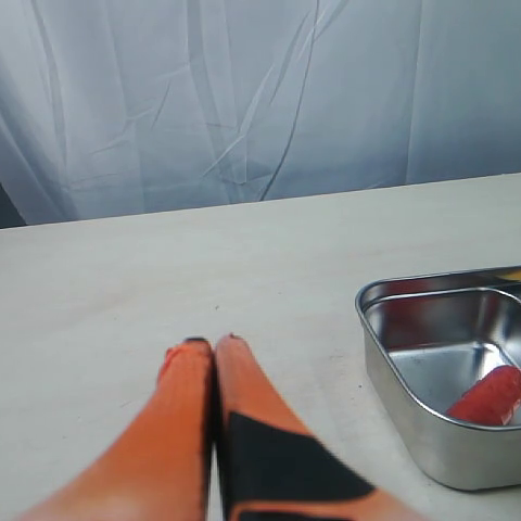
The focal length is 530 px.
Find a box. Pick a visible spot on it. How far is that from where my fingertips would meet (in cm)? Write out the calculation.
Where the fingertips would meet: at (214, 379), depth ~ 12.0 cm
Box: at (404, 407), depth ~ 32.5 cm
Forward = object depth - fingertip depth = 32.5 - 12.0 = 20.5 cm
Right of the fingertips ~ 11.7 cm
Down from the fingertips ~ 7.1 cm
Straight-line distance = sqrt(forward**2 + right**2 + down**2) = sqrt(20.5**2 + 11.7**2 + 7.1**2) = 24.6 cm
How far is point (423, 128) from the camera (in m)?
0.794
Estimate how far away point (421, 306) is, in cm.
41.7
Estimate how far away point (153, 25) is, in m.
0.694
